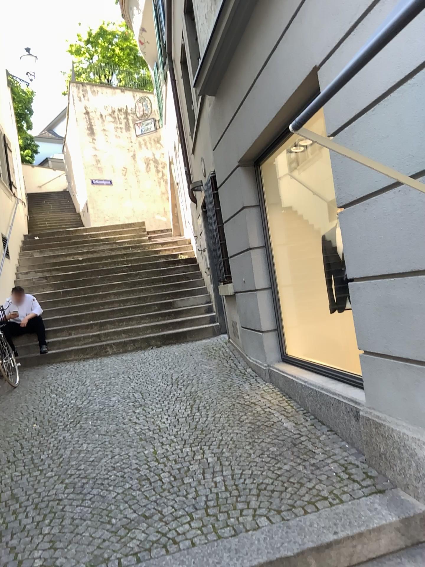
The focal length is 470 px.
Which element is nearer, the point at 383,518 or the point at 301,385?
the point at 383,518

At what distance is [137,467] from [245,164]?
9.05 feet

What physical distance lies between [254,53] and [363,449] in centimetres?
292

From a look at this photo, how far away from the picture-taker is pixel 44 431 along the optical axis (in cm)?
396

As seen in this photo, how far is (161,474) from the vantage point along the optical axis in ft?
9.47

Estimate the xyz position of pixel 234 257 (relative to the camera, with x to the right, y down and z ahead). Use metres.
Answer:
(0.21, -0.25, 4.76)

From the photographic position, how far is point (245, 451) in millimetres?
3025

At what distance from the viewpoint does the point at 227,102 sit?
452 centimetres

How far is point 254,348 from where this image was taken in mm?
4914

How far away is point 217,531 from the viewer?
2.20 meters

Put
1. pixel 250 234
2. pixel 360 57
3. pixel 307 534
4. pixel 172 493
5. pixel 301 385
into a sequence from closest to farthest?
pixel 360 57 < pixel 307 534 < pixel 172 493 < pixel 301 385 < pixel 250 234

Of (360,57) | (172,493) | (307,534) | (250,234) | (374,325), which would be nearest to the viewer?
(360,57)

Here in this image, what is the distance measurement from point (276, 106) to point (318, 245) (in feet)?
5.55

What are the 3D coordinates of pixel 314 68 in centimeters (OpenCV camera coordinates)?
(58, -123, 272)

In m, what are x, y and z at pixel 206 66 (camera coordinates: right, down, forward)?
(-0.07, -2.03, 4.46)

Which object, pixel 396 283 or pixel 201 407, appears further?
pixel 201 407

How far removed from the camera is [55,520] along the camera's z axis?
252cm

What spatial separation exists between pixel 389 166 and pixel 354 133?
372mm

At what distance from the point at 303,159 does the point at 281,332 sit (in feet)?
5.48

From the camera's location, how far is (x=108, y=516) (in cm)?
248

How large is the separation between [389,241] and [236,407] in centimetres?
218

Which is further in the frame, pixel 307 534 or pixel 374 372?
pixel 374 372

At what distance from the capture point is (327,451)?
113 inches
